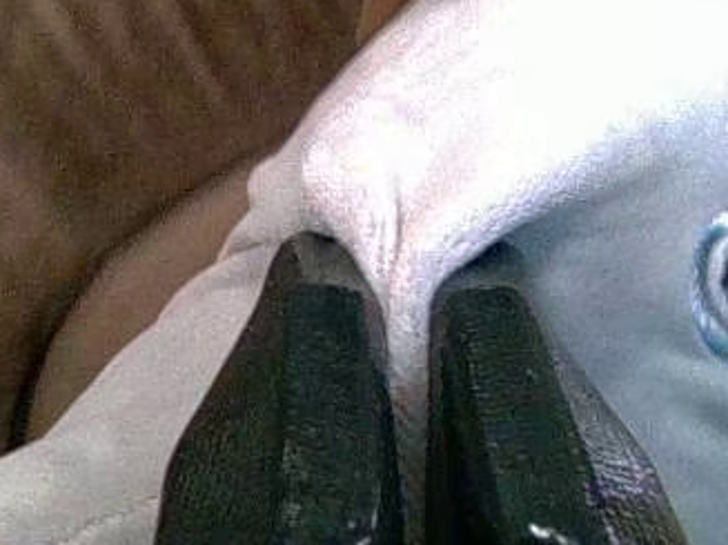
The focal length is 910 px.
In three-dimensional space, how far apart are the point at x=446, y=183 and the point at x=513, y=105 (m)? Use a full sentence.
The direct distance between the point at x=446, y=183 and the point at x=513, y=105 works out to 0.015 m.
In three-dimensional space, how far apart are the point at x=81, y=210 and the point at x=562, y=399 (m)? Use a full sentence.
The direct distance between the point at x=81, y=210 and the point at x=562, y=399 works out to 0.588 m.
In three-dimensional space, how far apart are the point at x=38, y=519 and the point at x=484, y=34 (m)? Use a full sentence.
The direct distance between the point at x=38, y=519 and the point at x=484, y=34 works out to 0.077 m.
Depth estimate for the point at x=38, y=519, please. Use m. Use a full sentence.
The point at x=38, y=519 has a depth from the camera of 0.101 m.
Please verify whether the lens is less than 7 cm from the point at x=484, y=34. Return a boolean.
False
